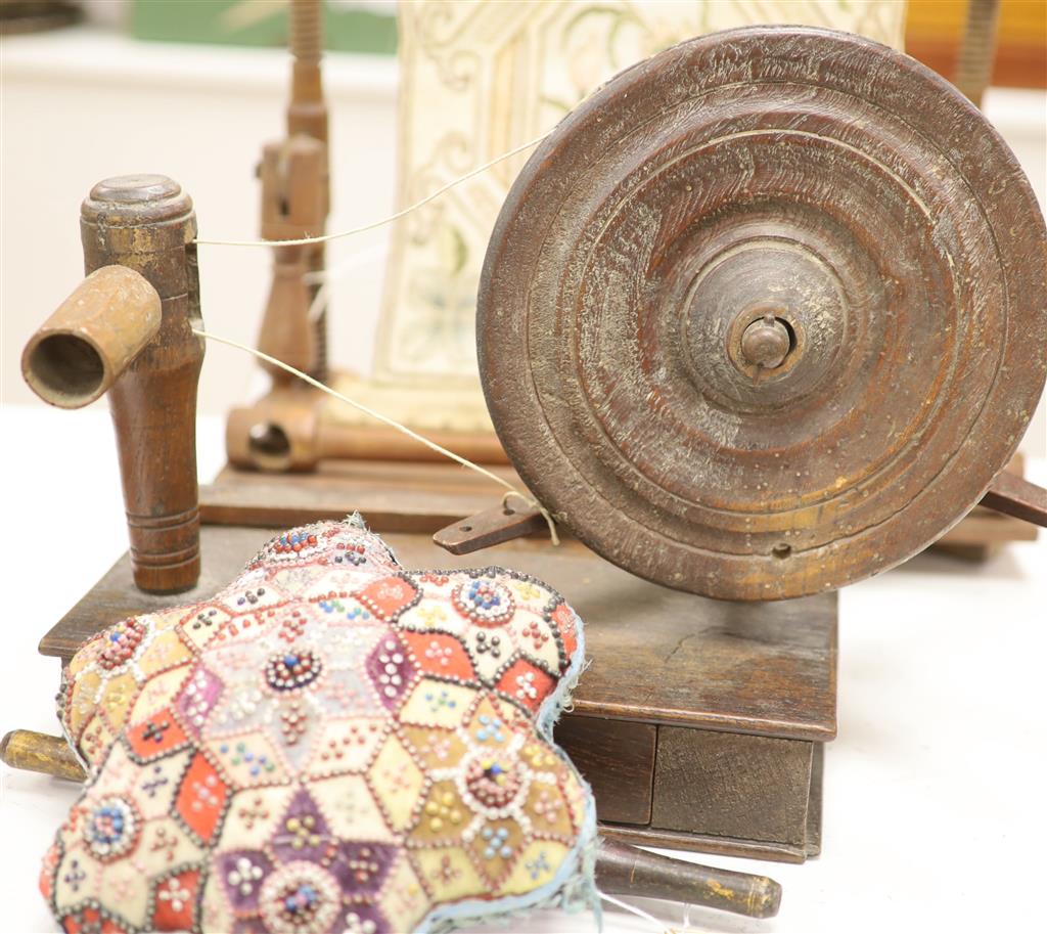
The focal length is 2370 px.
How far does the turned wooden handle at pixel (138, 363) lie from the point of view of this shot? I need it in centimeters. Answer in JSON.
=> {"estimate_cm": 94.8}
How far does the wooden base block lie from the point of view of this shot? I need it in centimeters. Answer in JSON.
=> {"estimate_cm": 92.2}
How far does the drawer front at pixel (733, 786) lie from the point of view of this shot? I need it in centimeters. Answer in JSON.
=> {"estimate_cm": 92.0}
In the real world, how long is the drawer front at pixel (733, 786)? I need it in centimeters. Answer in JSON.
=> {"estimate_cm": 6.0}
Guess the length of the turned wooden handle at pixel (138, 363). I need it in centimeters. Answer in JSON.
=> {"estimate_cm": 16.6}
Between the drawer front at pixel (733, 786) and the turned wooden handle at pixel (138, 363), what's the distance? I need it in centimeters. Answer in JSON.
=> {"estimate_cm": 28.9}
